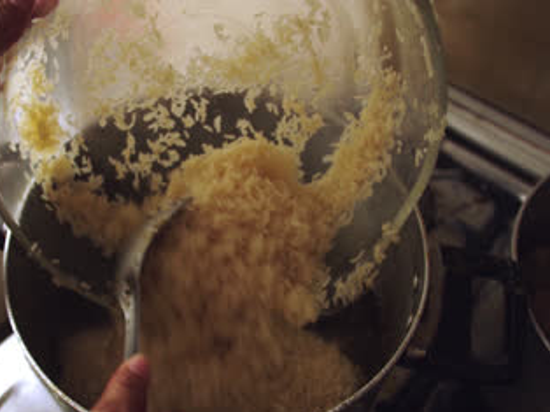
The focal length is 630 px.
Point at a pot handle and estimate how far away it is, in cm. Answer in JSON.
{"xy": [461, 319], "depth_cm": 39.1}
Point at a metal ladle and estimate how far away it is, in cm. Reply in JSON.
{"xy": [133, 272], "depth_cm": 40.1}
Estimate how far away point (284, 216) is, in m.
0.41
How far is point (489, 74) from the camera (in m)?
0.57
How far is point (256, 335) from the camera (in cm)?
41.1
